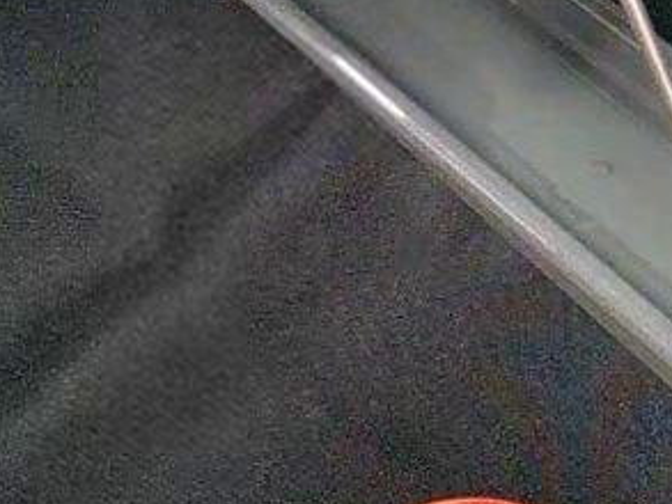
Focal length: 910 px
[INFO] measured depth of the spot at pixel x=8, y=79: 25.2 cm
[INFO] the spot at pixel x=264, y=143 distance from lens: 24.2 cm
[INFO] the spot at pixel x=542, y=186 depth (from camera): 22.4 cm
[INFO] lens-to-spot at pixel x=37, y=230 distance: 23.5 cm
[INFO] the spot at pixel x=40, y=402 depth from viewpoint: 21.8 cm
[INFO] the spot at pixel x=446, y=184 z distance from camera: 23.4 cm
